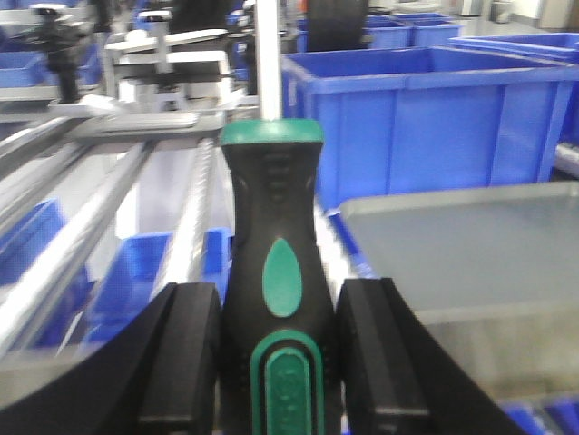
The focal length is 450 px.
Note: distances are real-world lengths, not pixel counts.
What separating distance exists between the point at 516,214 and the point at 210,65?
1.27 m

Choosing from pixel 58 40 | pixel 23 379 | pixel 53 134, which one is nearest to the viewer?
pixel 23 379

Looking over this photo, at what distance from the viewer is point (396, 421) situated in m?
0.07

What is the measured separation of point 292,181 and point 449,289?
0.36 m

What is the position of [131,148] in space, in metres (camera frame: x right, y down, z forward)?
(-0.340, -0.148, 0.953)

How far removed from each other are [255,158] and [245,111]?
1.14 m

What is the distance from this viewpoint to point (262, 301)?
0.336 feet

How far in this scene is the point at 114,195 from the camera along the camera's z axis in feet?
2.38

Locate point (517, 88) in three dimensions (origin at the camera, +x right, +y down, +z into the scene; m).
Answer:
(0.282, -0.160, 0.557)

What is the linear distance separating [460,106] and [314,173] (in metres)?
0.51

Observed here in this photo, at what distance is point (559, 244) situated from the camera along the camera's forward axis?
1.601 ft

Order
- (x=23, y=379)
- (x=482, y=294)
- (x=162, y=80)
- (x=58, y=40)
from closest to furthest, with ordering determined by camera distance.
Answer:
(x=23, y=379) < (x=482, y=294) < (x=58, y=40) < (x=162, y=80)

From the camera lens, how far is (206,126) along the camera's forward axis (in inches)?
40.87

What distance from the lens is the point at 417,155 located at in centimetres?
58.0

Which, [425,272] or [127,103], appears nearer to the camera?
[425,272]

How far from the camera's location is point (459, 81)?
0.53 metres

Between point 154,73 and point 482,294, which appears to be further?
point 154,73

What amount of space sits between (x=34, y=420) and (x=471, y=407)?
6.5 centimetres

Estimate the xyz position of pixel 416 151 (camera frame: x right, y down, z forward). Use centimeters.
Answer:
(16.3, -8.5, 57.8)

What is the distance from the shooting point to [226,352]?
104 millimetres

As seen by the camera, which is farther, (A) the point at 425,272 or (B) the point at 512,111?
(B) the point at 512,111

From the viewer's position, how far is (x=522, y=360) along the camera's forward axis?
0.34m

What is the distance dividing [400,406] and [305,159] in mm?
56
